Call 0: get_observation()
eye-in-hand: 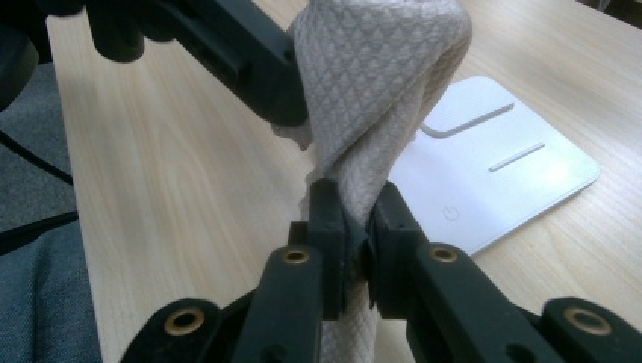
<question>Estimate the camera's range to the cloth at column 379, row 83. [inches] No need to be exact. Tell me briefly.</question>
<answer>3 inches.</answer>
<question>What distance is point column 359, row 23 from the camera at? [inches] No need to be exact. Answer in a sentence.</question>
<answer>I'd say 3 inches.</answer>
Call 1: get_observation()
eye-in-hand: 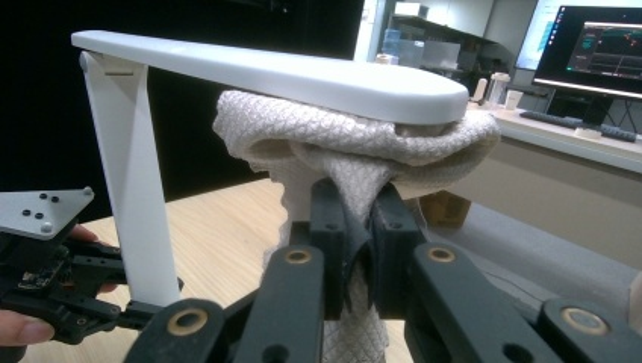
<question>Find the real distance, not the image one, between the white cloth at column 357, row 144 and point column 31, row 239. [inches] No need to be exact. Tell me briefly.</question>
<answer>Looks like 9 inches.</answer>
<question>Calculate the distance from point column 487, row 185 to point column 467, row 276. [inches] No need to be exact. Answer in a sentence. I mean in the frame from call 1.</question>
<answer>My estimate is 66 inches.</answer>
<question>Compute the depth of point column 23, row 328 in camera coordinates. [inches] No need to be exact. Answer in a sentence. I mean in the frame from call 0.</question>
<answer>It's about 8 inches away.</answer>
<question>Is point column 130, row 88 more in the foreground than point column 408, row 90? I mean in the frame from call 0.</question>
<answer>nope</answer>
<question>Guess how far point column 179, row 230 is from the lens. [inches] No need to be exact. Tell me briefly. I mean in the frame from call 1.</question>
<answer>Somewhere near 21 inches.</answer>
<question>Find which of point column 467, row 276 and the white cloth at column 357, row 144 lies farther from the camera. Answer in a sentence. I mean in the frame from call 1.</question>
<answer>The farther one is the white cloth at column 357, row 144.</answer>
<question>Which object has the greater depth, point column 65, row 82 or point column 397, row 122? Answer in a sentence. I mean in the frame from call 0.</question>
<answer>The more distant is point column 65, row 82.</answer>
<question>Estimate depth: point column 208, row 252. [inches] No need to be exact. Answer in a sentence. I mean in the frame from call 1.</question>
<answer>The depth is 20 inches.</answer>
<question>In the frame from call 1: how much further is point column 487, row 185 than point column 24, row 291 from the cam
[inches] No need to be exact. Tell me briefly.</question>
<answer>About 54 inches further away.</answer>
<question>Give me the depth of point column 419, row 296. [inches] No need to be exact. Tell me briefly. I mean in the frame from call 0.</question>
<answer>Somewhere near 3 inches.</answer>
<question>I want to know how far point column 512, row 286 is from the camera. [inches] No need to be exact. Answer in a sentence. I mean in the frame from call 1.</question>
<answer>That's 62 inches.</answer>
